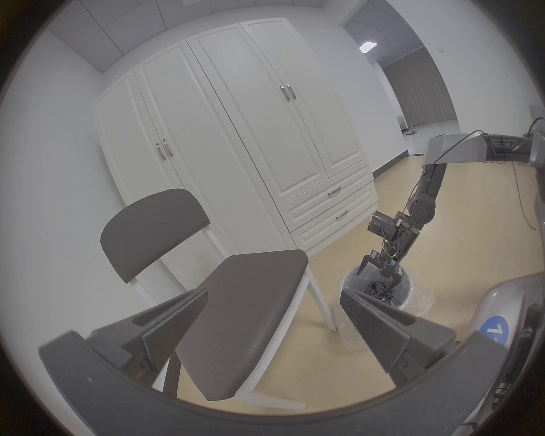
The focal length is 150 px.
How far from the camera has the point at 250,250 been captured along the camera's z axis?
89.5 cm

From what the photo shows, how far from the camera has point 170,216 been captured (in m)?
0.461

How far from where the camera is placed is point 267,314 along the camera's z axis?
248 mm

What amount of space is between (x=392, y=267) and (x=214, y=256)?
857mm

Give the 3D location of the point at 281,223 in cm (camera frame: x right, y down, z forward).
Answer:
(6.0, 2.9, 89.9)

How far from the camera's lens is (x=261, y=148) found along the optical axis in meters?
0.778

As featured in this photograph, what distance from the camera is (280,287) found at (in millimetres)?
300

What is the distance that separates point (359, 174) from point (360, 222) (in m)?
0.374

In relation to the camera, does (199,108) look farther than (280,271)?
Yes

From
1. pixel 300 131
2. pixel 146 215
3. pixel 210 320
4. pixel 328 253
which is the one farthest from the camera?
pixel 328 253

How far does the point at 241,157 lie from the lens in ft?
2.512

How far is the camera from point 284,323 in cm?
27.9

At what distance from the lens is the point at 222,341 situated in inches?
8.74

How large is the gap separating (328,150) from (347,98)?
121.9 centimetres

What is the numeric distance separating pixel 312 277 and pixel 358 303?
36.9 centimetres

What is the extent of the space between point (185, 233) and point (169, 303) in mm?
500

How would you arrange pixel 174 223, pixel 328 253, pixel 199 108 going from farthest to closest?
1. pixel 328 253
2. pixel 199 108
3. pixel 174 223

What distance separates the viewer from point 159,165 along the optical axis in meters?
0.664

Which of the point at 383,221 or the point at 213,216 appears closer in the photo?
the point at 383,221

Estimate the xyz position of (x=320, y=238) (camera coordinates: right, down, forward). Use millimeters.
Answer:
(336, 135, 988)

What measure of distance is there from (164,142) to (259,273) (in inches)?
32.77

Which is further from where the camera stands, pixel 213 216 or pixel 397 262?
pixel 213 216

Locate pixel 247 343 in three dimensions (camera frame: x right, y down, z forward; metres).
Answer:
(-0.040, 0.213, 0.203)
